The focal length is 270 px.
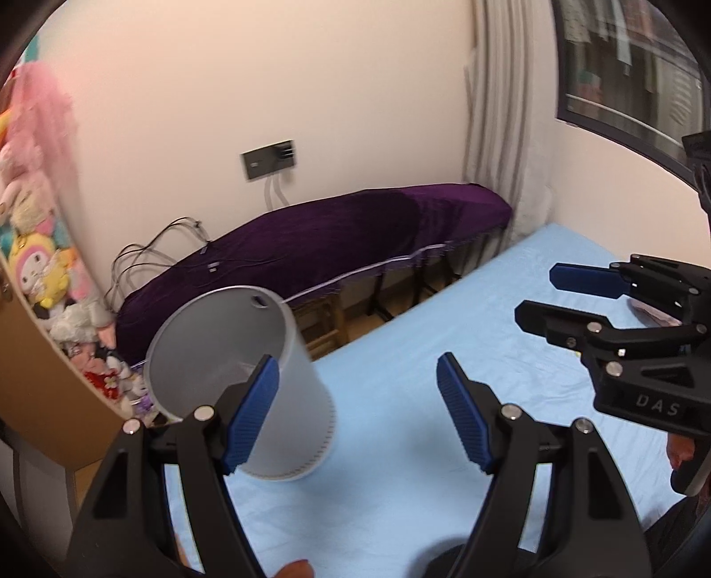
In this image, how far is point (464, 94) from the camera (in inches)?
38.54

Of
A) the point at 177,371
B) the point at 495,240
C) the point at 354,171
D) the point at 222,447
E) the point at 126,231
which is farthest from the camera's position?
the point at 495,240

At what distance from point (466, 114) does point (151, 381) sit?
148.4cm

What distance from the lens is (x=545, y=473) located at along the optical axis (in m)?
0.34

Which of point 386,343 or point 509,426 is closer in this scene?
point 509,426

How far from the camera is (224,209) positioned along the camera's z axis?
2.499 ft

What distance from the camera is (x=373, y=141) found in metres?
0.91

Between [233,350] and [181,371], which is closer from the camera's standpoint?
[181,371]

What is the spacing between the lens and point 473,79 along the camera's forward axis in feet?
2.97

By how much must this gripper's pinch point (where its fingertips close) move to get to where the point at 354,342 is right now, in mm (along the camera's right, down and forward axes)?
(-8, 92, 516)

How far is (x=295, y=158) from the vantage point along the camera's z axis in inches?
31.56

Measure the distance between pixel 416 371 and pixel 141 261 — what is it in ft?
2.85

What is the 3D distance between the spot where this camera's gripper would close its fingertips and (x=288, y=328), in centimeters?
19.8

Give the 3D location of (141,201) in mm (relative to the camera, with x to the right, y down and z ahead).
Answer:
(-637, -261, 589)

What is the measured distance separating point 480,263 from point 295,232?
1035 millimetres

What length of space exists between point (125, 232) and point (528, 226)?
1592 millimetres

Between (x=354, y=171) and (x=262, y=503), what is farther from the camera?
(x=354, y=171)

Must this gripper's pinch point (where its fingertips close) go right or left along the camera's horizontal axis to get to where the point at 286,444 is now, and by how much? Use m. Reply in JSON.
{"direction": "left", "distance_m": 0.097}

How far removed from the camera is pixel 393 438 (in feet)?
1.50

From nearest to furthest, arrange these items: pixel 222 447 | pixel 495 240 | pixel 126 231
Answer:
pixel 222 447
pixel 126 231
pixel 495 240

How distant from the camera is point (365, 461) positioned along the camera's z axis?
427 millimetres

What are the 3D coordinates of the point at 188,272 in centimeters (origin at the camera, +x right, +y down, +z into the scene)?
(-48.7, -5.0, 67.9)

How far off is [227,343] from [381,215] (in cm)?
56.8

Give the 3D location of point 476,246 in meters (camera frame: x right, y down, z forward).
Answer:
(0.621, -0.223, 1.328)

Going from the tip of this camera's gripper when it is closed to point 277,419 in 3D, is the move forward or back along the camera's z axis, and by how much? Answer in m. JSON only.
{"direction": "forward", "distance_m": 0.152}

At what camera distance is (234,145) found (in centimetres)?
67.4

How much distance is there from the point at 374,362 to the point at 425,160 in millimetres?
916
